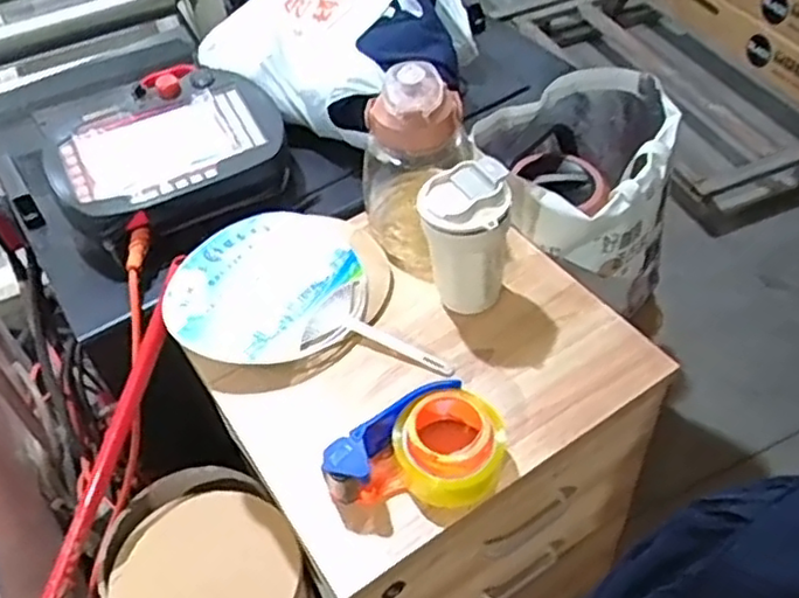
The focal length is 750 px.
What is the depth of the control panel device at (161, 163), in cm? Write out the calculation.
Endpoints: (56, 197), (274, 105)
True span ≈ 29.3 cm
Span in the image = √((274 − 56)² + (197 − 105)²) = 237 px
Depth = focal length × true span / span in the image = 750 × 29.3 / 237 = 92.7 cm
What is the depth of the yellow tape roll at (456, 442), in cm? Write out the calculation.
Endpoints: (449, 389), (449, 508)
True span ≈ 10.8 cm
Span in the image = 508 − 389 = 119 px
Depth = focal length × true span / span in the image = 750 × 10.8 / 119 = 68.1 cm
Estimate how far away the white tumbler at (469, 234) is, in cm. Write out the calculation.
Endpoints: (456, 164), (490, 307)
True span ≈ 15.0 cm
Span in the image = √((490 − 456)² + (307 − 164)²) = 147 px
Depth = focal length × true span / span in the image = 750 × 15.0 / 147 = 76.5 cm
